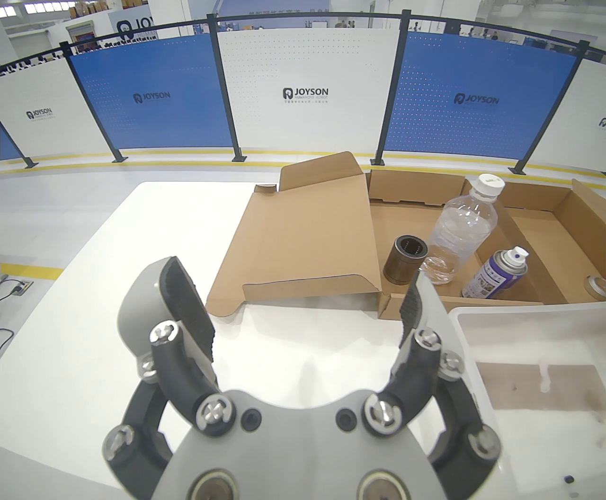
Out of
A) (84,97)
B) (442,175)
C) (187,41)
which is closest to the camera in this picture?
(442,175)

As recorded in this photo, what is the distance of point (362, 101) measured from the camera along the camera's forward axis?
6.529ft

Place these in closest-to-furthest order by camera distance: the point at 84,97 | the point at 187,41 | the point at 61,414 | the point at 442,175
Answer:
1. the point at 61,414
2. the point at 442,175
3. the point at 187,41
4. the point at 84,97

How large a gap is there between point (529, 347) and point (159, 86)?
297.8 cm

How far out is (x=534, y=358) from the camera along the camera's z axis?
0.960 ft

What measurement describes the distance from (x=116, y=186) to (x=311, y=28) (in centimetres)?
228.1

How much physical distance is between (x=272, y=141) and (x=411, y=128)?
1372mm

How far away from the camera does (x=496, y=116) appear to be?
1912 millimetres

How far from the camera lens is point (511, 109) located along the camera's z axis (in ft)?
6.06

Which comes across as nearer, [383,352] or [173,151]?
[383,352]

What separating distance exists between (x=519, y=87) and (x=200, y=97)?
2.83m

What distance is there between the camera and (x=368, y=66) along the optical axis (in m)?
1.79

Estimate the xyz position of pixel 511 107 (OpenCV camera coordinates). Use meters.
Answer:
(1.889, -1.356, 1.832)

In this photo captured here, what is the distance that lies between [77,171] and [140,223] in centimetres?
314.4

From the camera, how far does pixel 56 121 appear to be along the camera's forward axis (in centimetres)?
237.8

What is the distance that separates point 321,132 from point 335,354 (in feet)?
7.83

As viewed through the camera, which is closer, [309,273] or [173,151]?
[309,273]

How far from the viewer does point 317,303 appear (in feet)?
1.19

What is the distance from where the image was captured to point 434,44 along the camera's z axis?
1.61 meters

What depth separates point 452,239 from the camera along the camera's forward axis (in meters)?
0.30

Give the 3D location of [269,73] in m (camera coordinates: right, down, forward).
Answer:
(-0.251, -1.618, 1.904)

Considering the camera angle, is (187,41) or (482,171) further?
(482,171)

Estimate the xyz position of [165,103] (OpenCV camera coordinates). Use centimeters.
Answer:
(-132.1, -154.6, 215.5)
